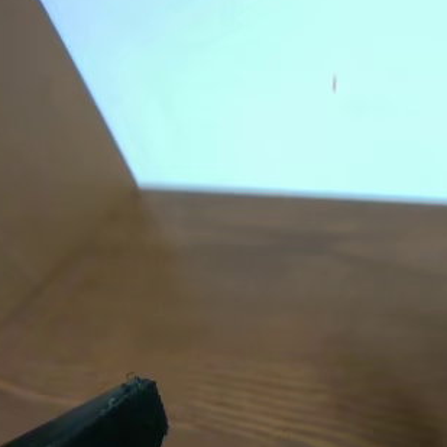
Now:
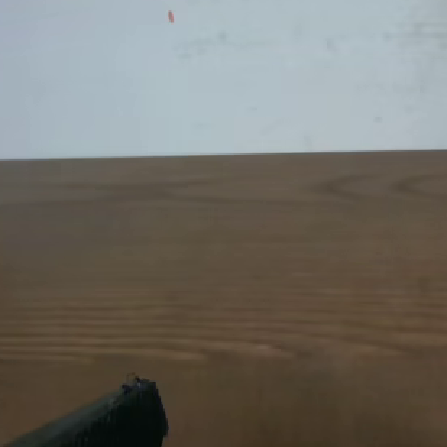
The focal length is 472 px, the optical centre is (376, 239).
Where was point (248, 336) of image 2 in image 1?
[398, 441]
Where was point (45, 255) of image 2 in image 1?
[232, 315]
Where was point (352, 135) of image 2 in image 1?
out of view
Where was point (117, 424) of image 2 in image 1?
on the gripper
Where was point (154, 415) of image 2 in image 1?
on the gripper
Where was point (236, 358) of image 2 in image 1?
out of view
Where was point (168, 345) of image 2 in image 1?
[334, 439]
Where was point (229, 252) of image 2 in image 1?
[380, 334]
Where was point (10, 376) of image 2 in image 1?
out of view
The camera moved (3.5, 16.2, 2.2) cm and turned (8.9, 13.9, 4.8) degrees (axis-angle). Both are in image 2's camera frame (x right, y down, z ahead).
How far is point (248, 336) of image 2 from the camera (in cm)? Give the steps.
In image 1: (398, 441)
Lens distortion: small
Corrected for the turn = (398, 441) rotated by (-8.9, -13.9, -4.8) degrees = (301, 541)
Disparity in y = 541 - 336 = 205 px
Pixels from centre = 541 - 239 = 302 px
Depth = (focal length * move down - pixels from centre * move ahead) / disparity = (472 * 16.2 - 302 * 2.2) / 205 = (7646.4 - 664.4) / 205 = 6982 / 205 = 34.1 cm
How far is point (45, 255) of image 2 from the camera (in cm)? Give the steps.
In image 1: (232, 315)
Lens distortion: too large to triangulate
Depth ~ 42.1 cm
